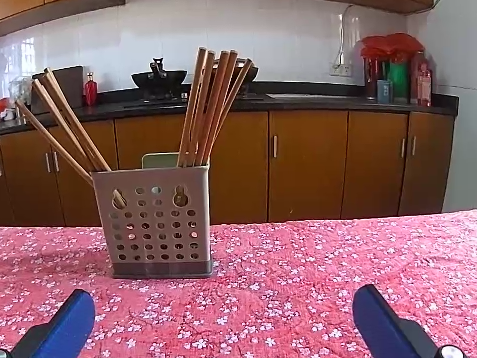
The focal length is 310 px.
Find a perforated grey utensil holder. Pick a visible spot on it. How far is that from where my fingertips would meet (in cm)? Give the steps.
Where the fingertips would meet: at (227, 286), depth ≈ 12.9 cm
Perforated grey utensil holder: at (159, 235), depth ≈ 36.1 cm
Forward = object depth - fingertip depth = 36.1 - 12.9 = 23.2 cm
Right of the fingertips ≈ -7.8 cm
Down from the fingertips ≈ 0.5 cm
Total distance = √(forward² + right² + down²) = √(23.2² + (-7.8)² + 0.5²) = 24.5 cm
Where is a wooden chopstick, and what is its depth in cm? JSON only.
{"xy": [184, 146], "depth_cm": 31.3}
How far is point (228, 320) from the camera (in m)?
0.303
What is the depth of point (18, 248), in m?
0.436
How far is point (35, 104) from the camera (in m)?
1.846
